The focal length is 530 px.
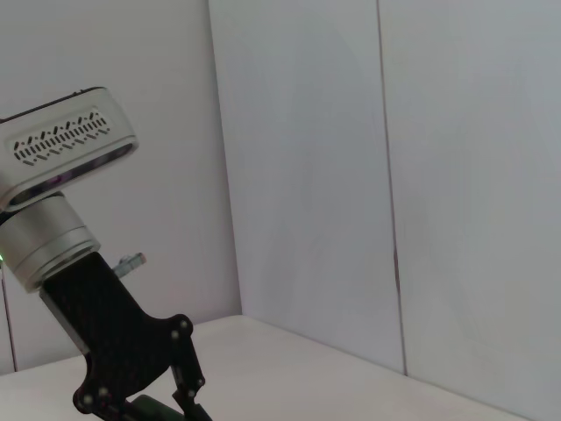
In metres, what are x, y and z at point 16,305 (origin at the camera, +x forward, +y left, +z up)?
(0.776, 0.391, -0.136)

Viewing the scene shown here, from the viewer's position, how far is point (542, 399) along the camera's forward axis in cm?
50.2

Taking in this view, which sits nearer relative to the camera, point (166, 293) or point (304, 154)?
point (304, 154)

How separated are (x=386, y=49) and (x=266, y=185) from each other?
309 millimetres

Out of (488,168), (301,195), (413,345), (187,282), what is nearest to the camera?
(488,168)

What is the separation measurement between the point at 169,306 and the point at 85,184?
0.24 metres

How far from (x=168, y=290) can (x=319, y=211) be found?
0.32 m

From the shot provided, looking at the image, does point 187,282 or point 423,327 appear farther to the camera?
point 187,282

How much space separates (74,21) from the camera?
0.80m

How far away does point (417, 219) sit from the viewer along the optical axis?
592 millimetres

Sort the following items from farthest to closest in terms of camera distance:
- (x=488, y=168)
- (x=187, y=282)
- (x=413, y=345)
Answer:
(x=187, y=282), (x=413, y=345), (x=488, y=168)

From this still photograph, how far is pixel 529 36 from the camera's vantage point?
1.514 ft

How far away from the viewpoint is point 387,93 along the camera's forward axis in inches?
23.64

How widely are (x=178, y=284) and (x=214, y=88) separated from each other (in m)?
0.34

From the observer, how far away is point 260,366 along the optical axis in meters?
0.71

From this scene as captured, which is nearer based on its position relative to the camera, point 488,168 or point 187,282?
point 488,168

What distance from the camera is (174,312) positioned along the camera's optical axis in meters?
0.91

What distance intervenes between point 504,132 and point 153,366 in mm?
366

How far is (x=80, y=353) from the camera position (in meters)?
0.83

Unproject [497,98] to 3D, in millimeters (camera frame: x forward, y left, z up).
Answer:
(494, -195, 104)

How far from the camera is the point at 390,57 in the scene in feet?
1.93

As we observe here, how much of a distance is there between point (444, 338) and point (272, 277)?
33.6 cm

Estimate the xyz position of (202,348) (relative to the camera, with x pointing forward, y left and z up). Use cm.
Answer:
(79.6, 12.6, -20.5)
